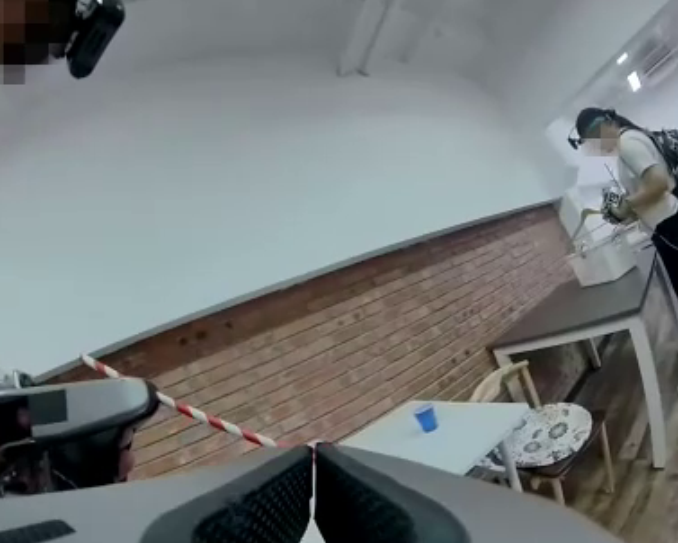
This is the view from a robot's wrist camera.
**Need depth of the spot at pixel (218,169) from the camera.
A: 55 centimetres B: 118 centimetres**
B

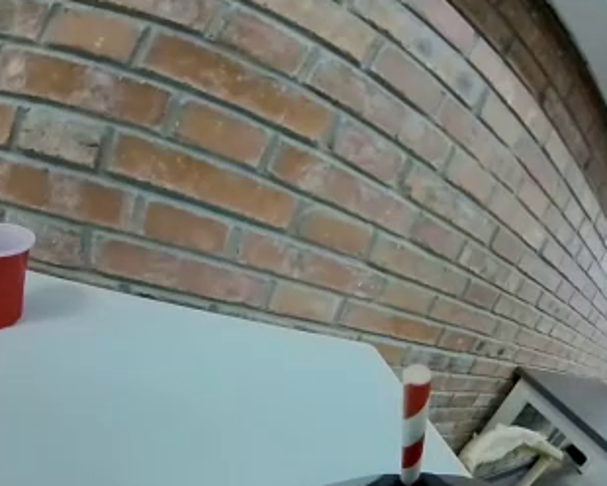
**Need depth of the straw at (414,408) from the camera.
A: 4 centimetres B: 7 centimetres**
B

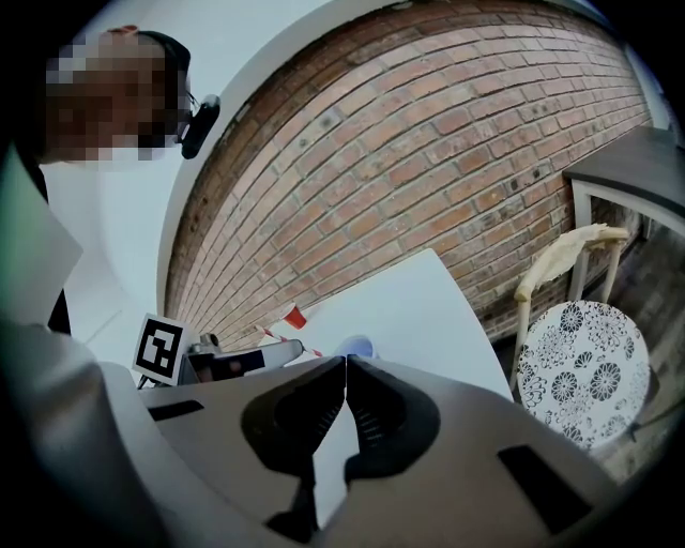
**Need depth of the spot at pixel (400,169) from the camera.
A: 24 centimetres B: 38 centimetres C: 15 centimetres**
B

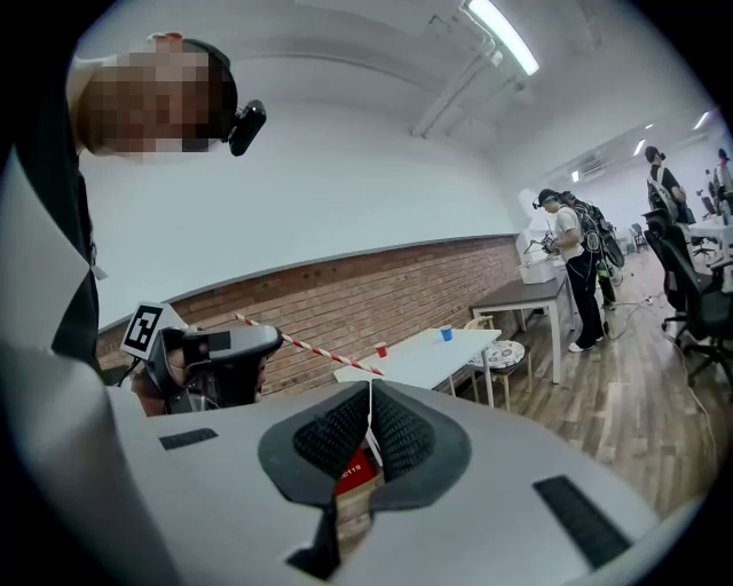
**Need depth of the red cup at (383,350) from the camera.
A: 199 centimetres B: 106 centimetres**
B

